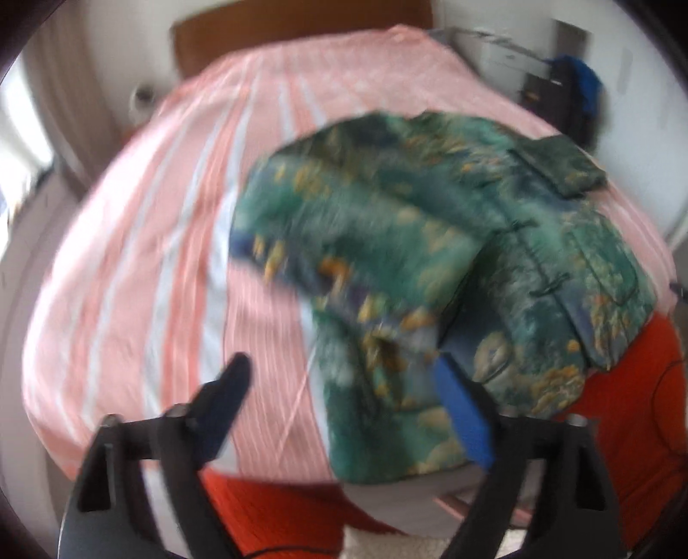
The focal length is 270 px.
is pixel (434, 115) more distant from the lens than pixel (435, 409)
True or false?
True.
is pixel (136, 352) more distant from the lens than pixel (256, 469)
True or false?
True.
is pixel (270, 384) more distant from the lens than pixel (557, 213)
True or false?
False.
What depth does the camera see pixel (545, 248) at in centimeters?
24.8 cm.
